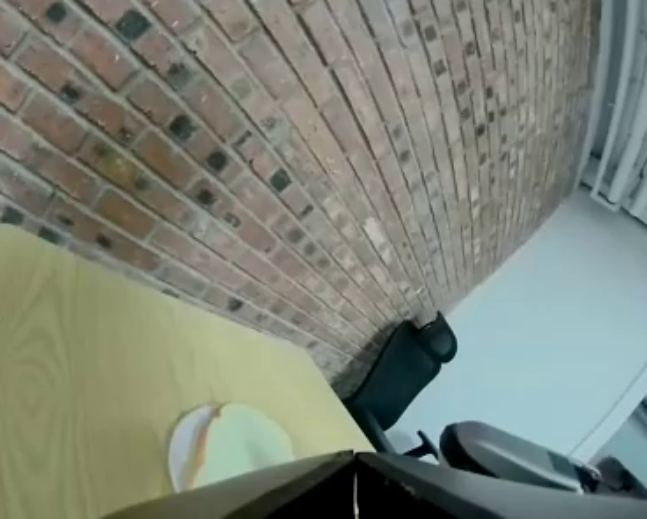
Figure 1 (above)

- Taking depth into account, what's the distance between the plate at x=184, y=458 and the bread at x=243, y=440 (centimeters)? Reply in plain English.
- The distance is about 7.9 centimeters.
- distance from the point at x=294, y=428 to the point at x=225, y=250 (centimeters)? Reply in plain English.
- Roughly 41.4 centimeters.
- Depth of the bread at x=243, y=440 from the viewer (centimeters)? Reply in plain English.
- Approximately 23.7 centimeters.
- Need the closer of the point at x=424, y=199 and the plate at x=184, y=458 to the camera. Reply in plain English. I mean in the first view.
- Closer: the plate at x=184, y=458
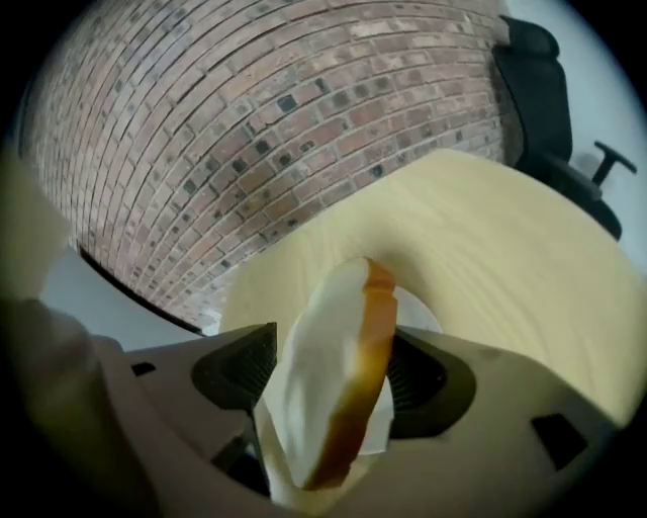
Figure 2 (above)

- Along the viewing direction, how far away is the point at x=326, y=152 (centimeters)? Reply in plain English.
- It's roughly 39.9 centimeters from the lens.
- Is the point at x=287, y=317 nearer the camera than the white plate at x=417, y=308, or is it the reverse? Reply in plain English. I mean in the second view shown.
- The white plate at x=417, y=308.
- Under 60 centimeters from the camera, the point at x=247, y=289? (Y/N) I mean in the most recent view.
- Y
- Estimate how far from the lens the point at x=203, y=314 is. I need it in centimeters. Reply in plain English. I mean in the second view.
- About 83.7 centimeters from the camera.
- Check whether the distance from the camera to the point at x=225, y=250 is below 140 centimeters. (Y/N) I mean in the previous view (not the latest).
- Y
